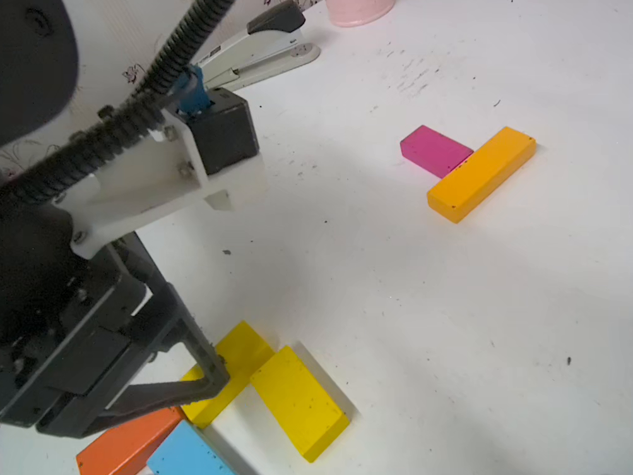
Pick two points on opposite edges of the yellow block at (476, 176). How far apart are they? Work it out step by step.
True size ≈ 9.4 cm
Endpoints: (437, 212), (524, 134)
Size in the image = √((524 - 437)² + (212 - 134)²) = 117 px
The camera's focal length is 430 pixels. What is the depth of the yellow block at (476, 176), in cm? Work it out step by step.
Depth = focal length · true size / size in the image = 430 · 9.4 / 117 = 34.5 cm
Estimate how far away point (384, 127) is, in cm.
40.5
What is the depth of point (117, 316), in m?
0.166
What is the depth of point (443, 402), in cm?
23.8
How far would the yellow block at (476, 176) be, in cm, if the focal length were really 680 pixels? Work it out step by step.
Depth = focal length · true size / size in the image = 680 · 9.4 / 117 = 54.6 cm
